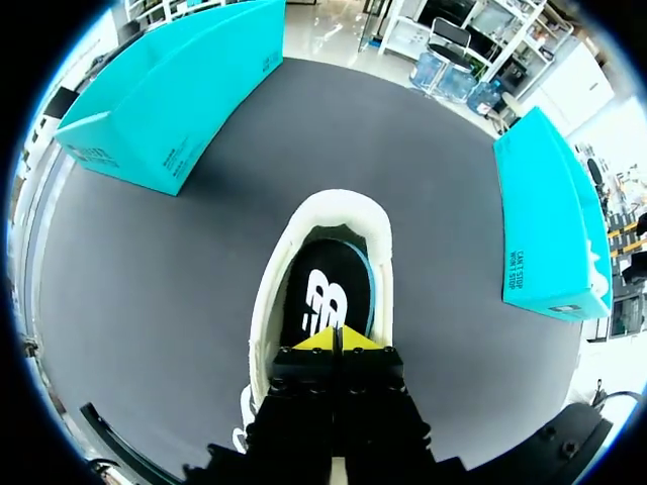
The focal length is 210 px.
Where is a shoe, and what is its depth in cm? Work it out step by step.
Location: (329, 272)
Endpoints: (256, 299), (392, 302)
Apparent span = √((392 - 256)² + (302 - 299)²) = 136 px
Real span ≈ 7.0 cm
Distance = focal length × real span / apparent span = 210 × 7.0 / 136 = 10.8 cm
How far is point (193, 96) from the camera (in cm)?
13.3
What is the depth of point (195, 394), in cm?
14.1
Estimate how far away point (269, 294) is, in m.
0.103
